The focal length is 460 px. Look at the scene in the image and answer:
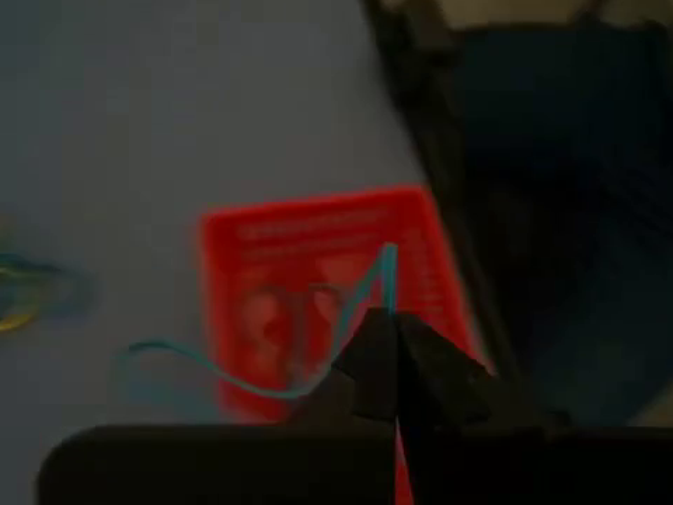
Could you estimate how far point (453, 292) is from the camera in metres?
0.22

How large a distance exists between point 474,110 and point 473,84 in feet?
0.10

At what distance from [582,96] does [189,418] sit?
1.908ft

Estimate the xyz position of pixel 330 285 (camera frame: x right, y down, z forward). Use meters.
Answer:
(-0.003, 0.019, 0.263)

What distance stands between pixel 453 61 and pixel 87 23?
0.23m

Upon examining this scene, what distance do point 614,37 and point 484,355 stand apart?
555mm

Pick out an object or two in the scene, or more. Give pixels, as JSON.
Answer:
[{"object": "thin band", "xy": [258, 390]}]

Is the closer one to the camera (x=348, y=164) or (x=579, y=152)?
(x=348, y=164)

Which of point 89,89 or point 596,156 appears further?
point 596,156

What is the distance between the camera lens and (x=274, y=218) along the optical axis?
22.1 cm

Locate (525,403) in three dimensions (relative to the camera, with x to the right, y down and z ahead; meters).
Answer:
(0.027, 0.021, 0.063)

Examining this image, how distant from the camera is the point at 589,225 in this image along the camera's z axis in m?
0.54

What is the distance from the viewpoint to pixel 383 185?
0.29 meters

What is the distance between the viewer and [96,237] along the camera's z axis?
0.825 feet

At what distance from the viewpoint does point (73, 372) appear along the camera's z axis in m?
0.23

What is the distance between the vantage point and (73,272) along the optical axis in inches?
9.60

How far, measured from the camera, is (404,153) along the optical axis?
0.31 m

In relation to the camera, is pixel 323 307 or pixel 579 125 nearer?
pixel 323 307
